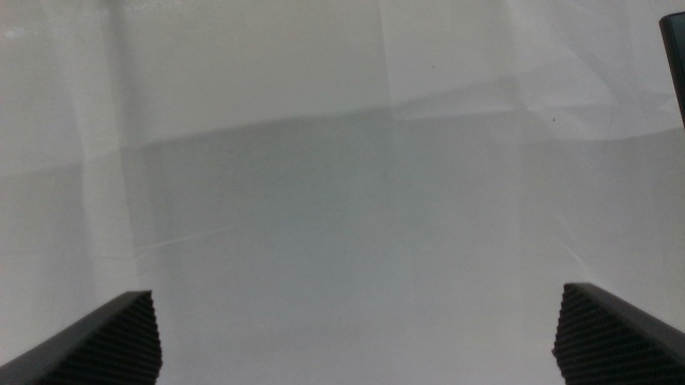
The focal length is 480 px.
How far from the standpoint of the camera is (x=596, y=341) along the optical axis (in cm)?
10.2

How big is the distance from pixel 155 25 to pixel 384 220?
319mm

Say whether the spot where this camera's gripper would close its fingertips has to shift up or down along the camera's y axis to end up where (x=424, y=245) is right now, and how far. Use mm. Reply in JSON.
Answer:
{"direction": "down", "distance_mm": 27}

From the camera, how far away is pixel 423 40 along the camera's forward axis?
511mm

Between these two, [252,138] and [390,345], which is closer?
[252,138]

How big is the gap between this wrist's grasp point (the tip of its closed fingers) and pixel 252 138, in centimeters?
43.1

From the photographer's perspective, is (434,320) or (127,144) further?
(434,320)

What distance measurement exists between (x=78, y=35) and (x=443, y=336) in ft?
1.70

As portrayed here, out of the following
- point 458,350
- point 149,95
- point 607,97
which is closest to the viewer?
point 149,95

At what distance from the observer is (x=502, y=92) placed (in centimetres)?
52.6

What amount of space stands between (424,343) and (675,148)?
371mm

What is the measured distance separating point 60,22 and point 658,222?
0.70m

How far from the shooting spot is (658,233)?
1.909 ft

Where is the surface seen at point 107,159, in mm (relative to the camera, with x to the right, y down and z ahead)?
(-243, -38, 517)

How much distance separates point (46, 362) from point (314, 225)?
474mm

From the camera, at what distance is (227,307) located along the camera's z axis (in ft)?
1.88

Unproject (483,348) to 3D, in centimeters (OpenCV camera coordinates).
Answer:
(17.8, 18.5, 58.8)

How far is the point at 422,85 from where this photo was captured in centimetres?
51.9

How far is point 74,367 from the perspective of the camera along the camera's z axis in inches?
3.40

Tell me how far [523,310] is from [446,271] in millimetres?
109

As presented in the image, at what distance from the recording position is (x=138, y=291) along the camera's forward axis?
0.55m

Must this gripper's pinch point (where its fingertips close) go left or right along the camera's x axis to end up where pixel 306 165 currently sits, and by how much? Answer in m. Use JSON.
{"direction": "left", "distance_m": 0.040}

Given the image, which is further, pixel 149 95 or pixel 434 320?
pixel 434 320

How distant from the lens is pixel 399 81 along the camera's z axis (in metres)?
0.52

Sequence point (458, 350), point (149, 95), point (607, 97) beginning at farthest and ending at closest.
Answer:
point (458, 350) → point (607, 97) → point (149, 95)

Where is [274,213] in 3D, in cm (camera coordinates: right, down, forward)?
(-7.0, 2.1, 55.3)

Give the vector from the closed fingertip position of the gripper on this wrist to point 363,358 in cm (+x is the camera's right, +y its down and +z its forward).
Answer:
(2.6, 16.5, 46.4)
